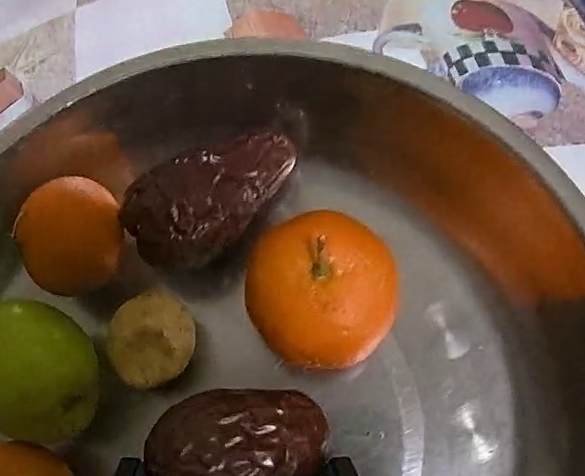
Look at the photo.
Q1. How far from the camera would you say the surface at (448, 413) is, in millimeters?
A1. 126

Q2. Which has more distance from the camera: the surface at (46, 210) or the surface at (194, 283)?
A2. surface at (194, 283)

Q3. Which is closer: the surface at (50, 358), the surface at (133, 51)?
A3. surface at (50, 358)

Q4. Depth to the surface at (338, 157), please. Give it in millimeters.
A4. 153

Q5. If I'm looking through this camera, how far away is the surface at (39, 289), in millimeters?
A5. 148

